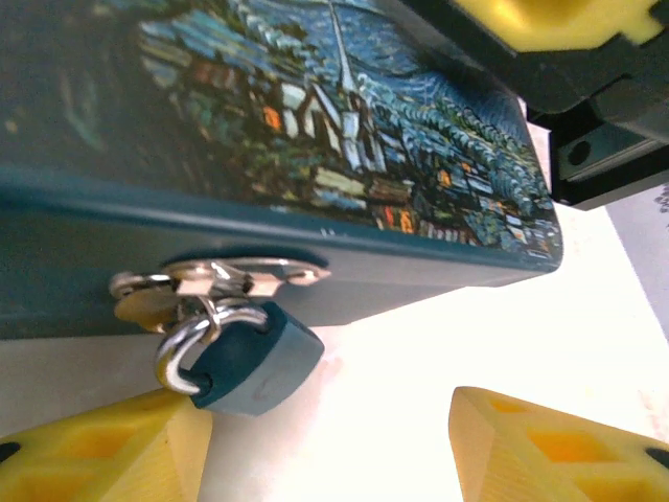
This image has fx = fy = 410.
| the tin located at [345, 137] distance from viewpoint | 6 centimetres |
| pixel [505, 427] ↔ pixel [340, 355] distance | 8 centimetres |
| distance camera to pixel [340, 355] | 14 centimetres |
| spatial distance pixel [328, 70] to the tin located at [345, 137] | 1 centimetre |
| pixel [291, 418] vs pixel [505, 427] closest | pixel [505, 427] |
